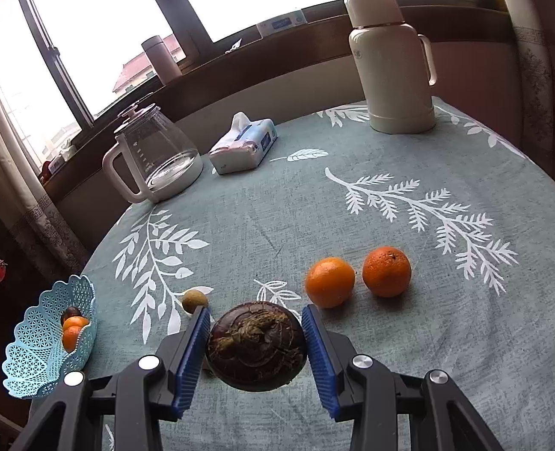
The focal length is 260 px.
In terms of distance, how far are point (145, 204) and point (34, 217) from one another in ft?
2.191

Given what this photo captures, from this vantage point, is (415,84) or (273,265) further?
(415,84)

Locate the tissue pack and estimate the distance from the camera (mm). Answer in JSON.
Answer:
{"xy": [243, 146], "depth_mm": 445}

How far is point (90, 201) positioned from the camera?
854mm

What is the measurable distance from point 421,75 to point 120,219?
0.658 m

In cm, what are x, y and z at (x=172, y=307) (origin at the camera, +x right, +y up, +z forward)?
(-11.8, -9.2, 26.9)

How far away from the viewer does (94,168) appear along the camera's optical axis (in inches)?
30.51

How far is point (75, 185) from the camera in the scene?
2.663 feet

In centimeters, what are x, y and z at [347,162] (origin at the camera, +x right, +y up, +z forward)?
(9.9, 8.9, 35.6)

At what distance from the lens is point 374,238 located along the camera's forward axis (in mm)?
244

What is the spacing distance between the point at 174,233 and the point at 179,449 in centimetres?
31.2

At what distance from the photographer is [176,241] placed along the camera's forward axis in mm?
372

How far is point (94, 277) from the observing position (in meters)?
0.381

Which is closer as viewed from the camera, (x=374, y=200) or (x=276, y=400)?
(x=276, y=400)

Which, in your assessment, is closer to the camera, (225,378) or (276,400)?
(225,378)

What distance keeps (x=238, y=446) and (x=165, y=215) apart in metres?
0.401

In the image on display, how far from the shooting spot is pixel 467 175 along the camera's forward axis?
0.842 feet

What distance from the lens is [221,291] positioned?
10.41 inches
